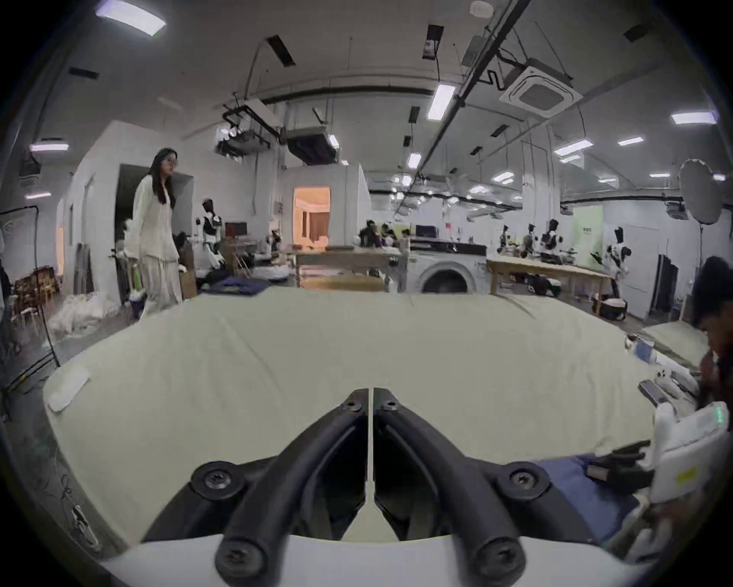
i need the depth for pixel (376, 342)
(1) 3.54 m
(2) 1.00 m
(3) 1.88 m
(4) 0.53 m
4
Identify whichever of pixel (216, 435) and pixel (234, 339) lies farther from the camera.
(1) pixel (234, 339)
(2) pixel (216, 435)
1
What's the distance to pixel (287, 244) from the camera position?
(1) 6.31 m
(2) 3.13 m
1
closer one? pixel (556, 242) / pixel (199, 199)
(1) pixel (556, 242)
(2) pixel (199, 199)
1
